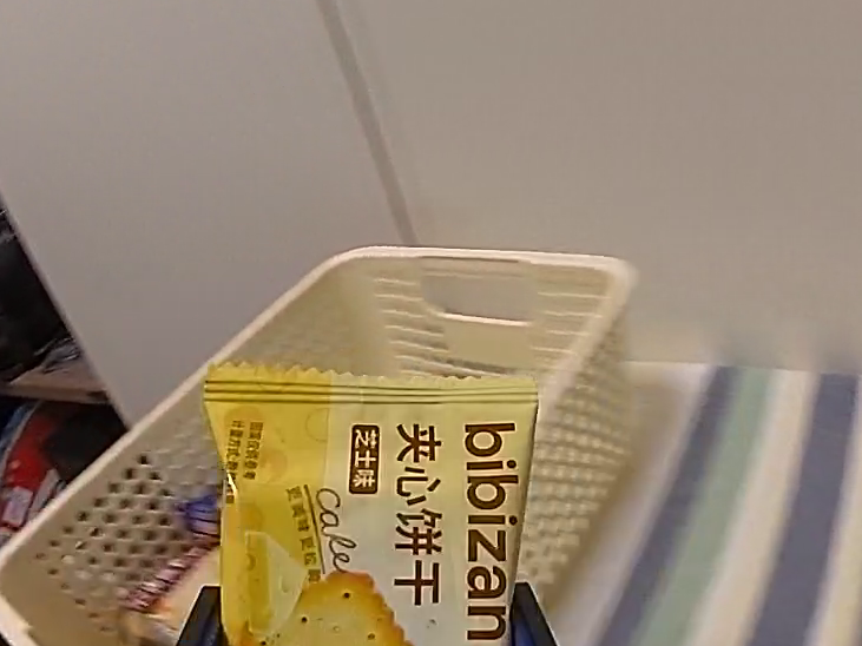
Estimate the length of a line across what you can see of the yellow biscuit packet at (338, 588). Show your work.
Physical span: about 4.5 cm
Endpoints: (221, 584), (508, 594)
Span in pixels = sqrt((508 - 221)^2 + (594 - 584)^2) = 287 px
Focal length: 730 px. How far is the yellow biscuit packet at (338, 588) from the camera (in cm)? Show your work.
Depth = focal length * physical span / span in pixels = 730 * 4.5 / 287 = 11.4 cm
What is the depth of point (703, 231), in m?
0.344
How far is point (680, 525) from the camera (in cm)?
31.7
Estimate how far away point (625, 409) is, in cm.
33.7
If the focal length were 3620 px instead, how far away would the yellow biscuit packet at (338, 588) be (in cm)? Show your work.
Depth = focal length * physical span / span in pixels = 3620 * 4.5 / 287 = 56.8 cm
